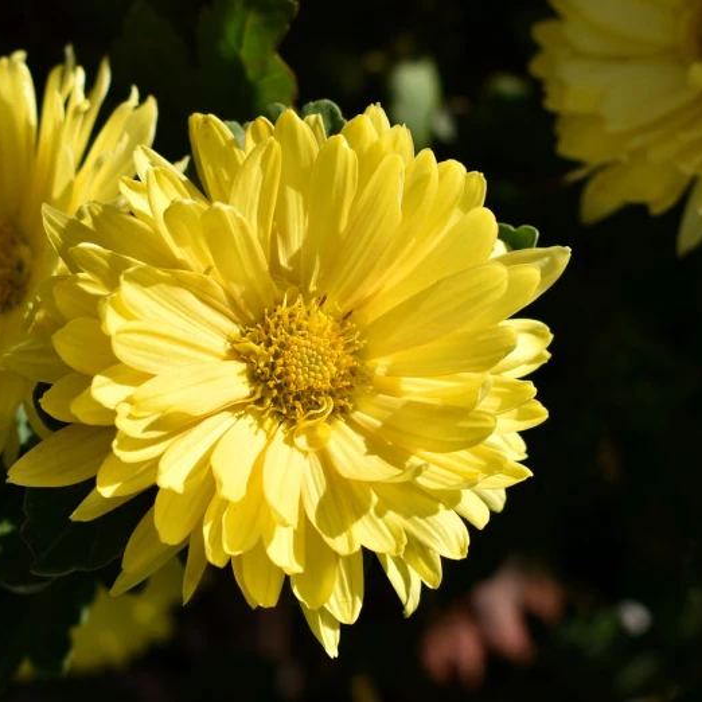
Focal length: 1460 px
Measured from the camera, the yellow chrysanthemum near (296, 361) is seventeen centimetres away.
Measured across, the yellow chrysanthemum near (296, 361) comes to six centimetres.
